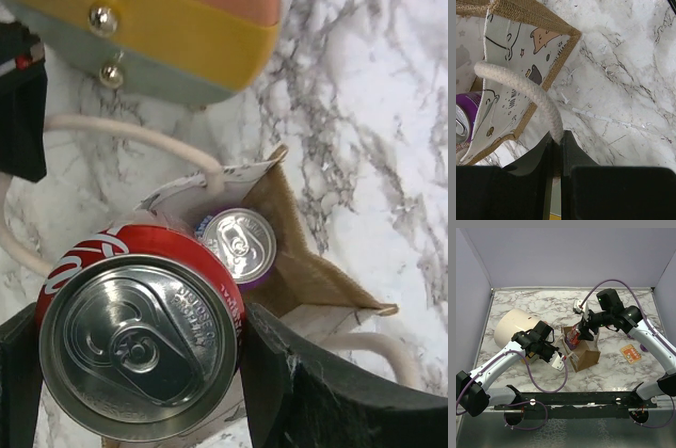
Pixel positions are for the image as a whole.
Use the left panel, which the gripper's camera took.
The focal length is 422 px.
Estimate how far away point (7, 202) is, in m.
0.413
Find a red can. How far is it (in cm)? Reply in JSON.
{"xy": [138, 358], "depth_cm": 11.6}
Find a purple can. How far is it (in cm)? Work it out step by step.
Pixel: (240, 245)
Endpoints: (219, 214), (268, 271)
Size in pixels = sqrt((268 - 219)^2 + (271 - 214)^2) = 75 px
Real size: about 5.4 cm
Depth = focal length * real size / size in pixels = 422 * 5.4 / 75 = 30.4 cm
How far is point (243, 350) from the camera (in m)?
0.132
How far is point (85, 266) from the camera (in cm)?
11.4
